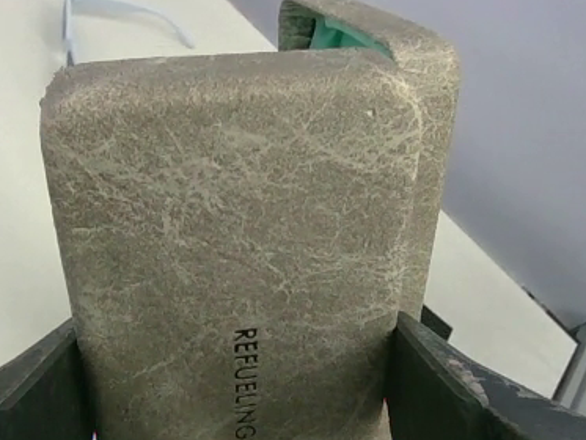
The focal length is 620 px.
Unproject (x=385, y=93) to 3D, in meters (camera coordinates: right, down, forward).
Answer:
(0.015, -0.021, 0.102)

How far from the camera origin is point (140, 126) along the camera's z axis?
9.3 cm

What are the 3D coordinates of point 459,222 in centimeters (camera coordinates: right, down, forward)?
(21.5, 0.4, 81.5)

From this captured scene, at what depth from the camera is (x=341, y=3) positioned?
0.16 metres

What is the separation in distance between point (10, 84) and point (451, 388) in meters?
0.56

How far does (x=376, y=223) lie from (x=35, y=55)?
56.4 centimetres

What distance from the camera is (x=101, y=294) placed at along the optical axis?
105 mm

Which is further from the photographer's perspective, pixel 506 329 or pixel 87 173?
pixel 506 329

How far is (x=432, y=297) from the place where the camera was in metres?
0.65

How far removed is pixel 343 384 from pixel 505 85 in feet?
2.13

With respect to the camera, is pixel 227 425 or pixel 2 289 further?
pixel 2 289

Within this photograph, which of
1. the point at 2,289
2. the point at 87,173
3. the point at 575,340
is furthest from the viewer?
the point at 575,340

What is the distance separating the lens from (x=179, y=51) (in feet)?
2.25

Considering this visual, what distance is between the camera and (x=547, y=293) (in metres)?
0.79

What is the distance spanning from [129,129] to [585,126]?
685mm

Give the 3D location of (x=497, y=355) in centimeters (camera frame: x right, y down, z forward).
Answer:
(21.2, 14.2, 64.7)

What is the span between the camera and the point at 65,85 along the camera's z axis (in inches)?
3.72

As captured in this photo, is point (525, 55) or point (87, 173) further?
point (525, 55)

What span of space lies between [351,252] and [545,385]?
622mm

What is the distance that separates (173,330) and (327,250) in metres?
0.03

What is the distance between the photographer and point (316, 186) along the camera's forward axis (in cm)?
10.6

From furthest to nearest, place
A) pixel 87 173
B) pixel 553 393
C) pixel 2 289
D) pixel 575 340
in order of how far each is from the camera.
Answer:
pixel 575 340
pixel 553 393
pixel 2 289
pixel 87 173

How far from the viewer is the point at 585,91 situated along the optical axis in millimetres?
666
